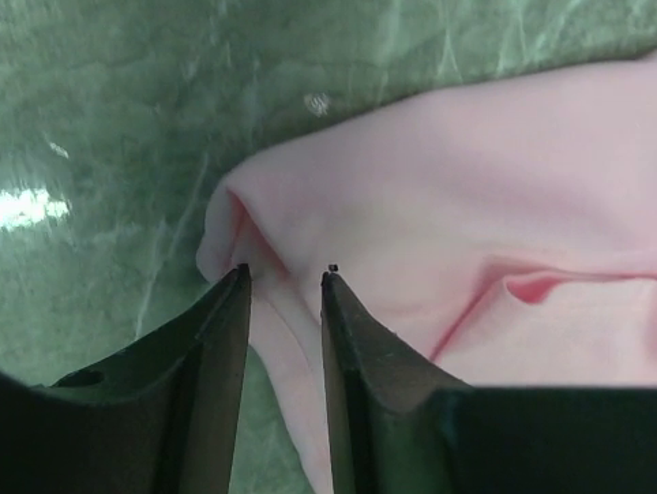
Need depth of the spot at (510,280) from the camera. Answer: 194 mm
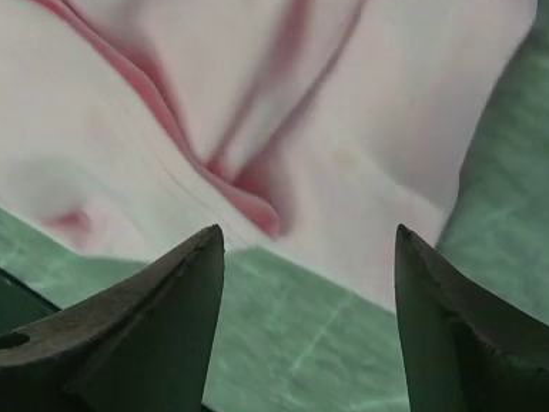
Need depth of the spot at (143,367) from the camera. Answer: 91 mm
